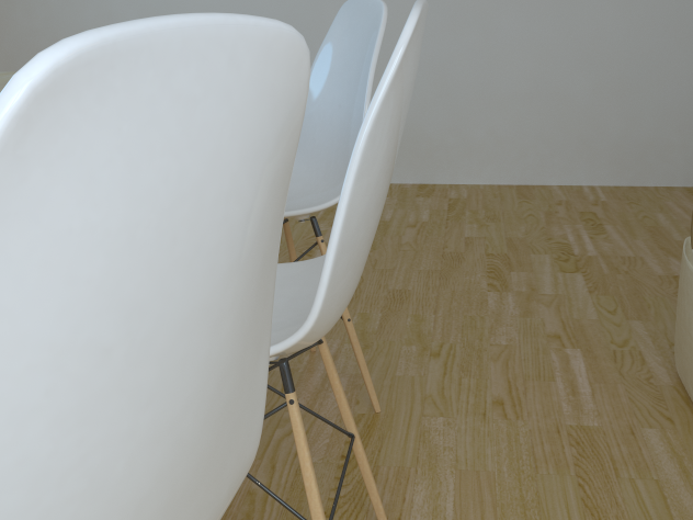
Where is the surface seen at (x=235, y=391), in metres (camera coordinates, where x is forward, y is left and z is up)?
(0.69, 0.08, -0.09)

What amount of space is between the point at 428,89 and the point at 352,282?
3366 millimetres

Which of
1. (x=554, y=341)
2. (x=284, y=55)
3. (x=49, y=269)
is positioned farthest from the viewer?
(x=554, y=341)

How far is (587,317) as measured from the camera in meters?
2.76

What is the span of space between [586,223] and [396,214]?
0.77 m

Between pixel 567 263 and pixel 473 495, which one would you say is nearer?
pixel 473 495

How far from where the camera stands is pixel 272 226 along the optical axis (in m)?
0.66

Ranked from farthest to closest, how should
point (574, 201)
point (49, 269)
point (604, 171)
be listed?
1. point (604, 171)
2. point (574, 201)
3. point (49, 269)

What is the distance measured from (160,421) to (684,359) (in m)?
1.82

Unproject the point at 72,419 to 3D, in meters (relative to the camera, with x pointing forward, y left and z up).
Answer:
(0.51, 0.14, -0.08)

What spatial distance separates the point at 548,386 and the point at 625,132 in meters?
2.47

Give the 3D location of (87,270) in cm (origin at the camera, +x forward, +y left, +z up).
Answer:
(48, 13, 0)

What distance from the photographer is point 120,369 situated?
527 millimetres

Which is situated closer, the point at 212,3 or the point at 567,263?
the point at 567,263

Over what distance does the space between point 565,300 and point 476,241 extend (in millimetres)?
715

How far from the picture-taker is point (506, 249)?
11.4ft

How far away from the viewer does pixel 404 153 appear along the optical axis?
15.2 ft

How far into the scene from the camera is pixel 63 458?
1.70ft

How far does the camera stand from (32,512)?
516 millimetres

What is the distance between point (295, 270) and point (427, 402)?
0.77 meters

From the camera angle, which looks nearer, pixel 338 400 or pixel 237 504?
pixel 338 400

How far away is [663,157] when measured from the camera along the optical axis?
4468 mm

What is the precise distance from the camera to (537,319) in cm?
275
